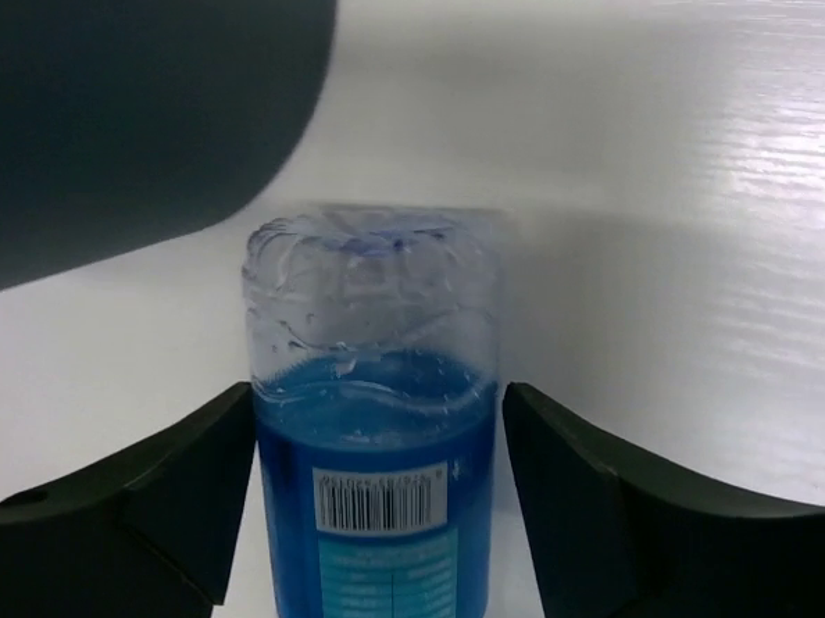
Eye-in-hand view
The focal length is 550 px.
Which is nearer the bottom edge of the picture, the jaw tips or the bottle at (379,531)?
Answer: the bottle at (379,531)
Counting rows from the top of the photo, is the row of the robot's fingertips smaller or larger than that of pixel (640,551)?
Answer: smaller
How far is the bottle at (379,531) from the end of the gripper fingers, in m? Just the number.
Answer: 0.038
